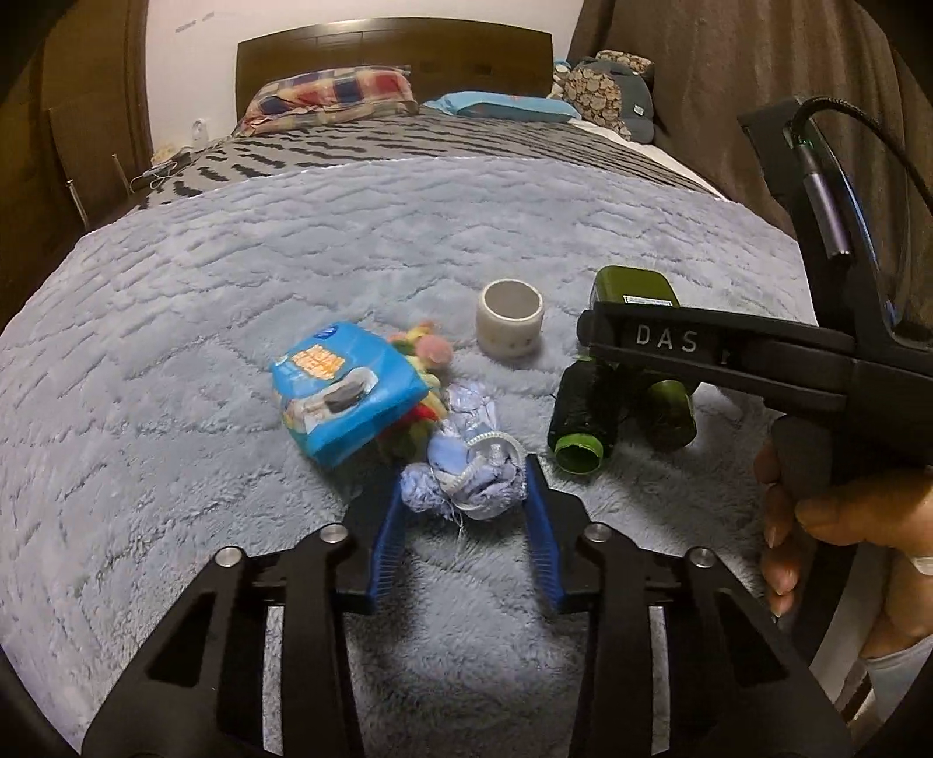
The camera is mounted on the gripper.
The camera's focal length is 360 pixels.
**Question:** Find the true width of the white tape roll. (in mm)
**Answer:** around 32 millimetres

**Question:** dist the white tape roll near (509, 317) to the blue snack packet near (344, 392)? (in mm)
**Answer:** around 94 millimetres

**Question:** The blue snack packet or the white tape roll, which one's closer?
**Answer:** the blue snack packet

